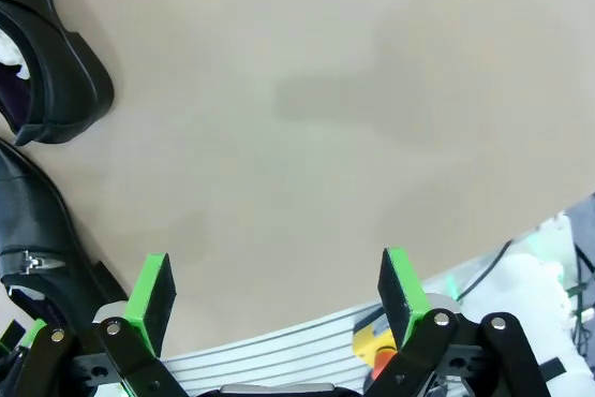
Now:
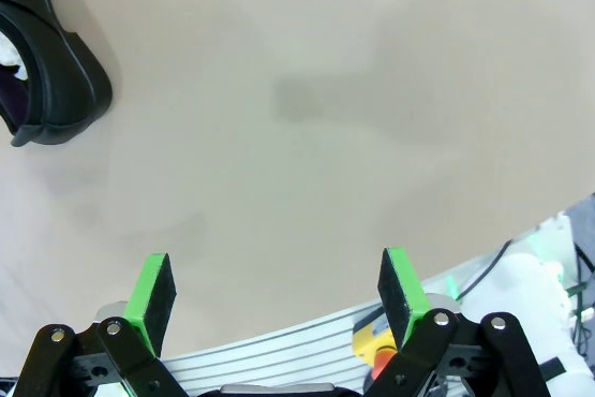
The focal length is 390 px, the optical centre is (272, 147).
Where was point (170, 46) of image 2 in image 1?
[172, 46]
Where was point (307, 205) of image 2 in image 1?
[308, 205]
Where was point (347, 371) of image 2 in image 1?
[348, 371]
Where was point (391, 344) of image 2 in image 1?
[392, 345]
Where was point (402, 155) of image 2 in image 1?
[403, 155]
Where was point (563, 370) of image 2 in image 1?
[563, 370]
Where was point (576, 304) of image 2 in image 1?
[576, 304]
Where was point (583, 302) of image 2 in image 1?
[583, 302]
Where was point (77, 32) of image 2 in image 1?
[79, 32]
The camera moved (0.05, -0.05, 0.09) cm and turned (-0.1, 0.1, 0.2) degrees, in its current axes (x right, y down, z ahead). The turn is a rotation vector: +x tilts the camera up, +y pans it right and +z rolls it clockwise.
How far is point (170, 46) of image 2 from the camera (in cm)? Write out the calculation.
In image 1: (172, 46)
Lens distortion: small
Without the rotation = (172, 46) rotated by (0.1, -0.1, -0.2) degrees = (171, 46)
Shift in x = 171 - 170 = 1 px, too small to triangulate
Depth by eye ≈ 29.3 cm
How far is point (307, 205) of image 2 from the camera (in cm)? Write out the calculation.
In image 1: (308, 205)
Lens distortion: small
Without the rotation = (308, 205) rotated by (0.1, -0.1, -0.2) degrees = (308, 204)
Shift in x = 308 - 307 = 1 px, too small to triangulate
Depth by eye ≈ 32.0 cm
